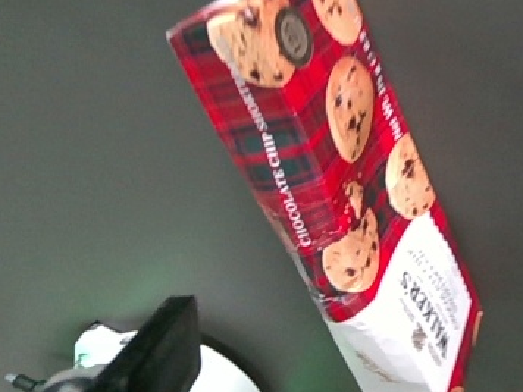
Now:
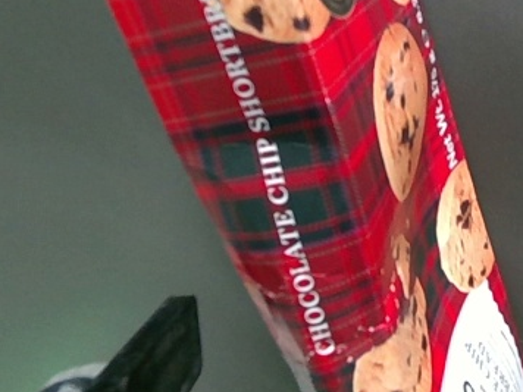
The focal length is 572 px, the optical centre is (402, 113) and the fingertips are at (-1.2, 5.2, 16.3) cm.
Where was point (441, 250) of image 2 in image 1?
[389, 191]
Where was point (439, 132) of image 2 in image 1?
[386, 117]
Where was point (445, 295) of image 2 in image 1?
[393, 220]
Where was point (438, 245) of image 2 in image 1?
[387, 189]
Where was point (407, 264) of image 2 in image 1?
[360, 199]
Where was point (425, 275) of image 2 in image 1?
[376, 207]
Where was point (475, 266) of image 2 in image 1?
[418, 202]
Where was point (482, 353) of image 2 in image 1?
[421, 257]
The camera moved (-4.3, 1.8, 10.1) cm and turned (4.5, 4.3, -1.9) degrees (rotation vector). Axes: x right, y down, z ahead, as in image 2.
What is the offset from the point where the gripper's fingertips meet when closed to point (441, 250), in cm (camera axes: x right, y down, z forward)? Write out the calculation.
Match in image 1: (389, 191)
Lens distortion: small
With the camera's turn undone = (389, 191) rotated by (-4.5, -4.3, 1.9) degrees = (342, 237)
Parallax in x = 342 − 441 = -99 px
Pixels from centre = 342 − 402 = -60 px
Depth = (focal length × move right − pixels from centre × move ahead) / parallax = (572 × (-4.3) − (-60) × 10.1) / (-99) = (-2459.6 − (-606)) / (-99) = -1853.6 / (-99) = 18.7 cm
Right of the camera = (x − centre x) × depth / focal length = (441 − 402) × 18.7 / 572 = 1.3 cm
Down from the camera = (y − centre y) × depth / focal length = (250 − 113) × 18.7 / 572 = 4.5 cm
From the fingertips = (right, down, depth) − fingertips = (1.3, 4.5, 18.7) − (-1.2, 5.2, 16.3) = (2.5, -0.7, 2.4) cm
Is that point where the fingertips would close? no
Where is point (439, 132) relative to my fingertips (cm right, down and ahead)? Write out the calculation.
Match in image 1: (386, 117)
Lens distortion: small
With the camera's turn undone = (386, 117) rotated by (-4.5, -4.3, 1.9) degrees = (342, 161)
Parallax in x = 342 − 439 = -97 px
Pixels from centre = 342 − 402 = -60 px
Depth = (focal length × move right − pixels from centre × move ahead) / parallax = (572 × (-4.3) − (-60) × 10.1) / (-97) = (-2459.6 − (-606)) / (-97) = -1853.6 / (-97) = 19.1 cm
Right of the camera = (x − centre x) × depth / focal length = (439 − 402) × 19.1 / 572 = 1.2 cm
Down from the camera = (y − centre y) × depth / focal length = (132 − 113) × 19.1 / 572 = 0.6 cm
From the fingertips = (right, down, depth) − fingertips = (1.2, 0.6, 19.1) − (-1.2, 5.2, 16.3) = (2.4, -4.6, 2.8) cm
Is that point where the fingertips would close? no
